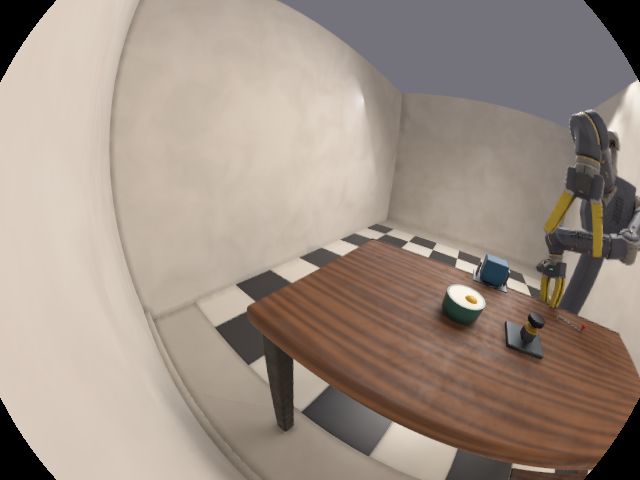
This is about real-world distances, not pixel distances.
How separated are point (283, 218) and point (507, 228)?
3.646 m

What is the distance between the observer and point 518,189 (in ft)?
7.961

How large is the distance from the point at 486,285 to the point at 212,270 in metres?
1.691

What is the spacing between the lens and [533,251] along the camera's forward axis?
7.941 ft

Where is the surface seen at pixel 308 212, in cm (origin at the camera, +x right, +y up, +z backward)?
(-12.0, 28.7, -222.5)

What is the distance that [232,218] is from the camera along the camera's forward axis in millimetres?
1536

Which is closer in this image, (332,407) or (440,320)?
(440,320)

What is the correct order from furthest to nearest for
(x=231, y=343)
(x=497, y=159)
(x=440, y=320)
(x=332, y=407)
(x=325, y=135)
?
(x=497, y=159) > (x=325, y=135) > (x=231, y=343) > (x=332, y=407) > (x=440, y=320)

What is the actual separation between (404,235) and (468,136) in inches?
84.13

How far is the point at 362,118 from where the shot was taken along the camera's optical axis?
2.461 meters

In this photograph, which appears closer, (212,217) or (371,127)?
(212,217)

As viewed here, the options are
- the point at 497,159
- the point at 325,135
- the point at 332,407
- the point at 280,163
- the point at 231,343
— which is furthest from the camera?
the point at 497,159

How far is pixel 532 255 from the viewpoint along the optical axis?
2443 millimetres

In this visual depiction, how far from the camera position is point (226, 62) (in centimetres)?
101.2

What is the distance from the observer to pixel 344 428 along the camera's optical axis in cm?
72.5

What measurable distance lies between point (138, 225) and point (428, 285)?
4.882ft

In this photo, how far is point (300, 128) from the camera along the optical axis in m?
1.759

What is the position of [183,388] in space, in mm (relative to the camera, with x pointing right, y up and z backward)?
(-656, -713, -710)

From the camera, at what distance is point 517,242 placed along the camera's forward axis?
261.7cm

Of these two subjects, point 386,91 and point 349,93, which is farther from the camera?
point 386,91

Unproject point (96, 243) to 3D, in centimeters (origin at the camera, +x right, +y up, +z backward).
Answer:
(-46.2, -0.7, -27.1)

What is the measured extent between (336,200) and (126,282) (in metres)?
2.274

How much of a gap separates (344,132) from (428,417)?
2555mm
